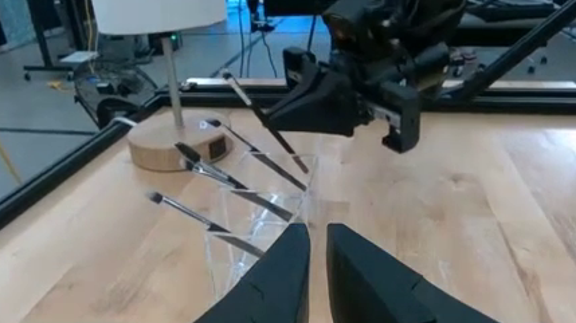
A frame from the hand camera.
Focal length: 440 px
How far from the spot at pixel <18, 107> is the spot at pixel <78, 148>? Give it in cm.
Estimated: 352.8 centimetres.
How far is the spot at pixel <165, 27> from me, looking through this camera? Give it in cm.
Looks like 46.4 centimetres.
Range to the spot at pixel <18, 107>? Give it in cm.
I'd estimate 348.6 centimetres.
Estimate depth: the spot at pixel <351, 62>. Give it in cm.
The depth is 39.4 centimetres.
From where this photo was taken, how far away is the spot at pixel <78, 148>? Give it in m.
Maybe 0.575 metres.
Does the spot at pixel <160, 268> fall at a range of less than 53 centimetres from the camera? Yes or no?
yes
